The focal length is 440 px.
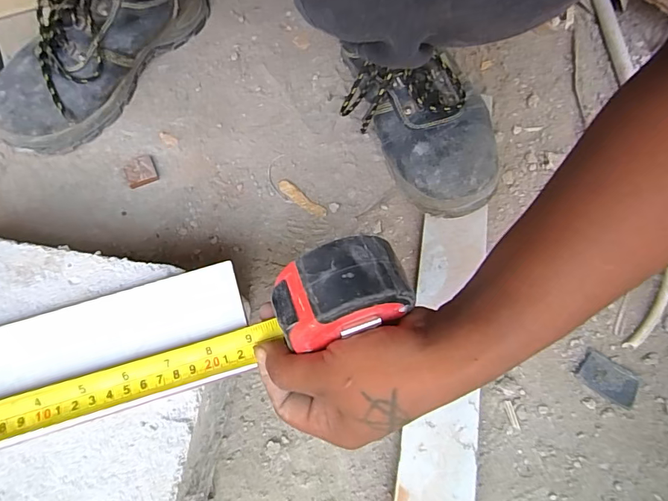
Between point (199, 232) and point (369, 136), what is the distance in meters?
0.21

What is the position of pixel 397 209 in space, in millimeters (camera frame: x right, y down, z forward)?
(65, -41, 447)

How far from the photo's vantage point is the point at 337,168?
46.4 centimetres

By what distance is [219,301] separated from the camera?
28.5 centimetres

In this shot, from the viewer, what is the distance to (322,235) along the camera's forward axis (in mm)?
433

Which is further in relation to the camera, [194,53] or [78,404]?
[194,53]

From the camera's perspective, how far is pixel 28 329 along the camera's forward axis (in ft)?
0.93

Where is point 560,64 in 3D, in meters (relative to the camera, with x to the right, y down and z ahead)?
(0.275, -0.225, 0.532)

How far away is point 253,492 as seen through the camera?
35.0 cm

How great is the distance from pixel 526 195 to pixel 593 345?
161 mm

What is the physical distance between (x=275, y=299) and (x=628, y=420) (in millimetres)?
346

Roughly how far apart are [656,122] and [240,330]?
0.786 ft

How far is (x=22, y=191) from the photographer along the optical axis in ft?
1.46

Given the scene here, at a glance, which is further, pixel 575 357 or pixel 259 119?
pixel 259 119

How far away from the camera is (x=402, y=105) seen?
0.41 metres

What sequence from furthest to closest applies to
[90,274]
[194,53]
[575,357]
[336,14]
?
[194,53]
[575,357]
[90,274]
[336,14]

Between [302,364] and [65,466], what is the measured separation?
15.9 centimetres

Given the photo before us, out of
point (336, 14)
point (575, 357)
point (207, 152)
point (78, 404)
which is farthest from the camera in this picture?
point (207, 152)

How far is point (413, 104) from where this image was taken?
0.41m

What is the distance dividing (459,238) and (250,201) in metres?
0.21

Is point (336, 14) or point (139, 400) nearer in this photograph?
point (336, 14)

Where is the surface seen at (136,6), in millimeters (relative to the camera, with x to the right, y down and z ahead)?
(-191, -236, 425)

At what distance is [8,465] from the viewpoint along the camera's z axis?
0.26 meters
